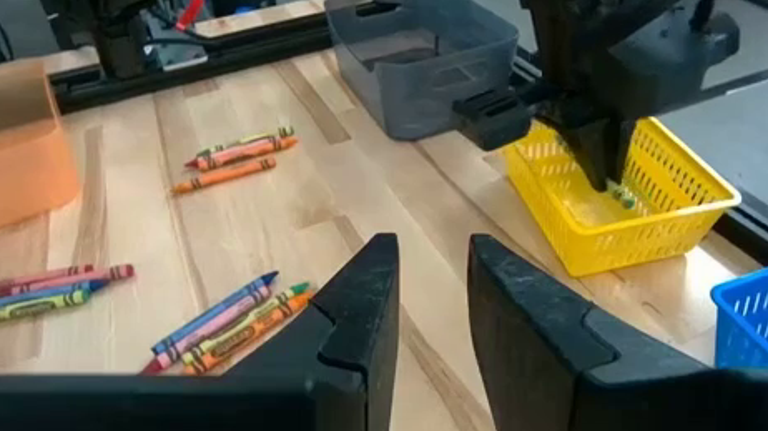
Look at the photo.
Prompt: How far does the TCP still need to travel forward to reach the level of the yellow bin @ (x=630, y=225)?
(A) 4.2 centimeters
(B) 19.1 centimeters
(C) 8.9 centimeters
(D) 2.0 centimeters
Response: B

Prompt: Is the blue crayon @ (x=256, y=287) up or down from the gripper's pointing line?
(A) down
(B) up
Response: A

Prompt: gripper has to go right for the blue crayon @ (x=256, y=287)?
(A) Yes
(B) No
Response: B

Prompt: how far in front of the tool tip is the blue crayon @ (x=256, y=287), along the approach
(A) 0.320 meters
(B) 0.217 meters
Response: B

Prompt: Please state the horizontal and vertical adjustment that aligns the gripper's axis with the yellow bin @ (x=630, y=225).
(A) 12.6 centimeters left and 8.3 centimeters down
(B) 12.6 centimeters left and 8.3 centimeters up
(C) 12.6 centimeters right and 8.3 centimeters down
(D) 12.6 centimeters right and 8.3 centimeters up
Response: C

